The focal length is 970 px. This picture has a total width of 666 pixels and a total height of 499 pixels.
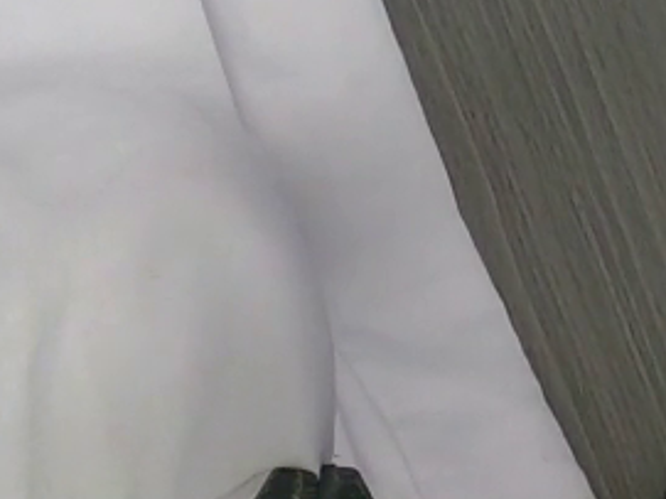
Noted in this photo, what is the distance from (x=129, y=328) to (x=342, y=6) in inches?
5.05

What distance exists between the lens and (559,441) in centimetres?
35.0

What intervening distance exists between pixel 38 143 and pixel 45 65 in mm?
25

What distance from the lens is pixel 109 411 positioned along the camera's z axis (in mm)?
288

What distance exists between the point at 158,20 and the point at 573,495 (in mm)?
219

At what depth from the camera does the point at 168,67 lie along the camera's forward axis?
1.028 ft

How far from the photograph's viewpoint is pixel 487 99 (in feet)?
1.158

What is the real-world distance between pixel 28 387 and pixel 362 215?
0.401 ft

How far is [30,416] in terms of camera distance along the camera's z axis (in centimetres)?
29.0

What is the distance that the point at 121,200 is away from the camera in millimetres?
291

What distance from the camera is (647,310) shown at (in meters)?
0.369

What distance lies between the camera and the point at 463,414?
0.340 m

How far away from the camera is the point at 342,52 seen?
32.8 cm

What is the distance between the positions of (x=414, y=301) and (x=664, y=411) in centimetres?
11.6

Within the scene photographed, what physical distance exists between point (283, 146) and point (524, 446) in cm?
13.7

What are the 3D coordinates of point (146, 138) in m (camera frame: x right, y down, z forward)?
(-0.057, -0.033, 0.303)

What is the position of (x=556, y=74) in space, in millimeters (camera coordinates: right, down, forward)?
(81, -62, 360)

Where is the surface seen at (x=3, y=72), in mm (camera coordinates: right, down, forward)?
(-99, -52, 298)
